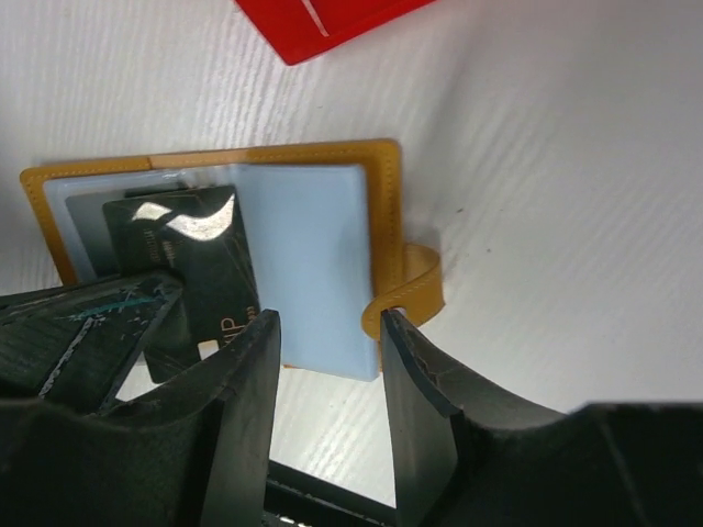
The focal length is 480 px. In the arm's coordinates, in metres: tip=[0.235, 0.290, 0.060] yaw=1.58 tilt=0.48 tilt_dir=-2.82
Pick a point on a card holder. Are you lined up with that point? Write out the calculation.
Card holder: at (405, 262)
Going straight down, the gripper lands at: (349, 258)
Offset right in the image ≈ 0.023 m
Offset up in the image ≈ -0.003 m
Image right, in the arm's axes = (cos(yaw), sin(yaw)) = (cos(1.58), sin(1.58)) = (-0.009, 1.000)
Image up, in the arm's axes = (-sin(yaw), cos(yaw)) = (-1.000, -0.009)
Move = offset right · image right + offset up · image up = 0.023 · (-0.009, 1.000) + (-0.003) · (-1.000, -0.009) = (0.003, 0.023) m
Target = tip + move = (0.235, 0.290) + (0.003, 0.023) = (0.238, 0.313) m
Distance to move = √(0.003² + 0.023²) = 0.023 m
Lined up (within 0.02 m)? 0.023 ≥ 0.02, so no
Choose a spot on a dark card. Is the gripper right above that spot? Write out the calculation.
Dark card: at (176, 230)
Going straight down, the gripper lands at: (349, 258)
Offset right in the image ≈ -0.075 m
Offset up in the image ≈ 0.007 m
Image right, in the arm's axes = (cos(yaw), sin(yaw)) = (cos(1.58), sin(1.58)) = (-0.009, 1.000)
Image up, in the arm's axes = (-sin(yaw), cos(yaw)) = (-1.000, -0.009)
Move = offset right · image right + offset up · image up = -0.075 · (-0.009, 1.000) + 0.007 · (-1.000, -0.009) = (-0.006, -0.075) m
Target = tip + move = (0.235, 0.290) + (-0.006, -0.075) = (0.229, 0.215) m
Distance to move = √((-0.006)² + (-0.075)²) = 0.075 m
Lined up (within 0.02 m)? 0.075 ≥ 0.02, so no
